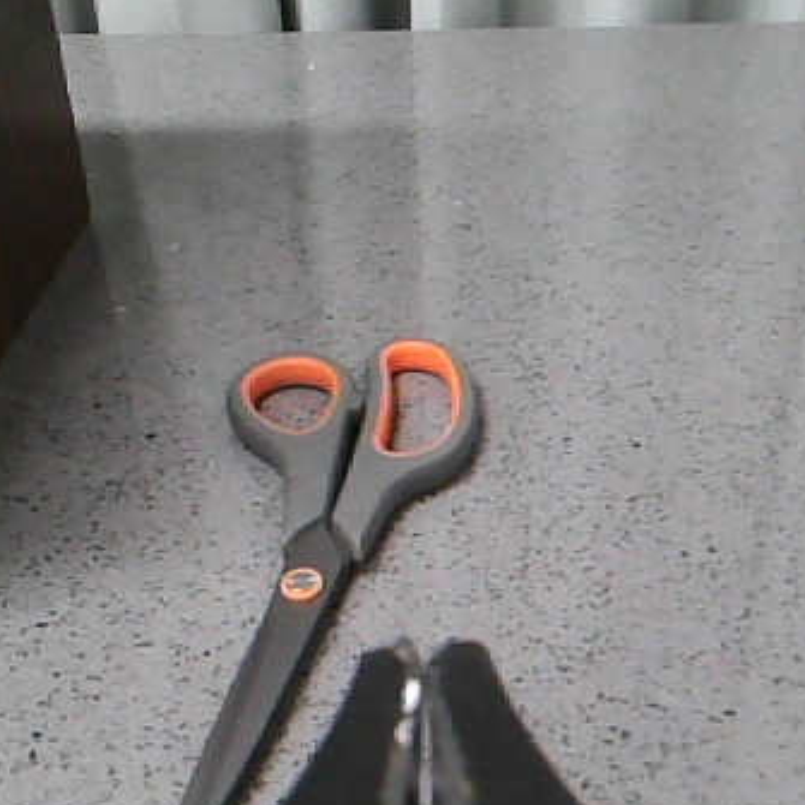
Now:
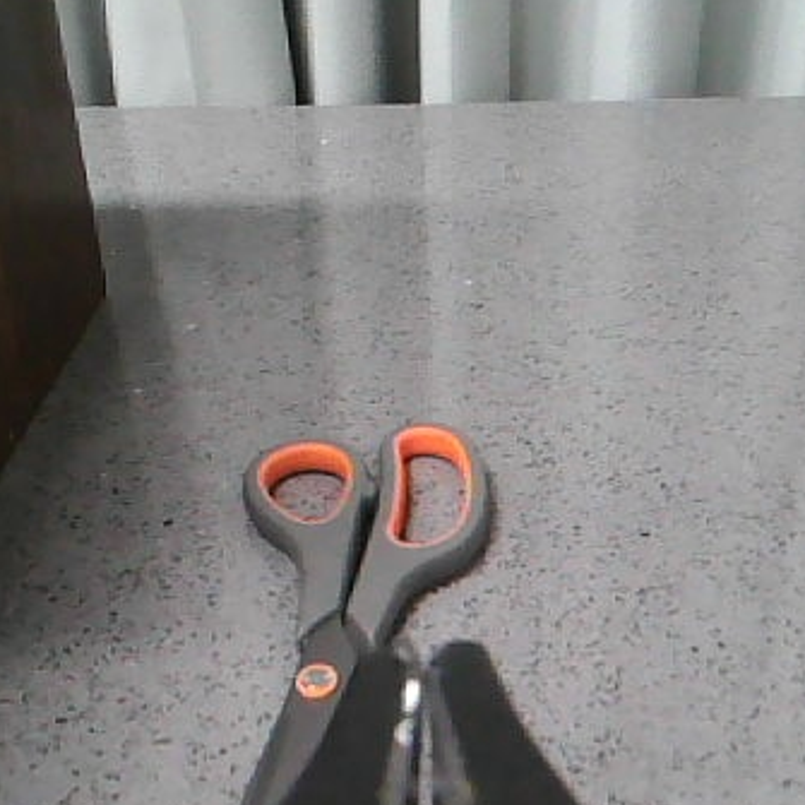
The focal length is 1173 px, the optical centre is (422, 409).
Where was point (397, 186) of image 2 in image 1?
[385, 110]
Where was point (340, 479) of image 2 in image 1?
[326, 393]
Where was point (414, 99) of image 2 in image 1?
[403, 25]
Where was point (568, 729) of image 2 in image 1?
[556, 630]
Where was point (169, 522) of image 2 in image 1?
[151, 436]
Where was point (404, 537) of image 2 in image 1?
[391, 447]
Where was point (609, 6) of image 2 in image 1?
out of view
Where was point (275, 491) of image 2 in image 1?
[260, 404]
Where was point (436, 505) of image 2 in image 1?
[423, 418]
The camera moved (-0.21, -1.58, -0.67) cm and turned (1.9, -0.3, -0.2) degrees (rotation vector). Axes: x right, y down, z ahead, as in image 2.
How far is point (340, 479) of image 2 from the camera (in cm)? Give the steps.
Match in image 1: (326, 393)
Lens distortion: small
Corrected for the turn = (326, 393) rotated by (-1.9, 0.3, 0.2) degrees = (332, 432)
Parallax in y = 432 − 479 = -47 px
Pixels from centre = 432 − 409 = 23 px
Depth = (focal length × move down − pixels from centre × move ahead) ÷ parallax = (1173 × (-1.58) − 23 × (-0.67)) ÷ (-47) = (-1853.34 − (-15.41)) ÷ (-47) = -1837.93 ÷ (-47) = 39.1 cm
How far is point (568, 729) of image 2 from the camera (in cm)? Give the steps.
Match in image 1: (556, 630)
Lens distortion: small
Corrected for the turn = (556, 630) rotated by (-1.9, 0.3, 0.2) degrees = (562, 671)
Parallax in y = 671 − 729 = -58 px
Pixels from centre = 671 − 409 = 262 px
Depth = (focal length × move down − pixels from centre × move ahead) ÷ parallax = (1173 × (-1.58) − 262 × (-0.67)) ÷ (-58) = (-1853.34 − (-175.54)) ÷ (-58) = -1677.8 ÷ (-58) = 28.9 cm
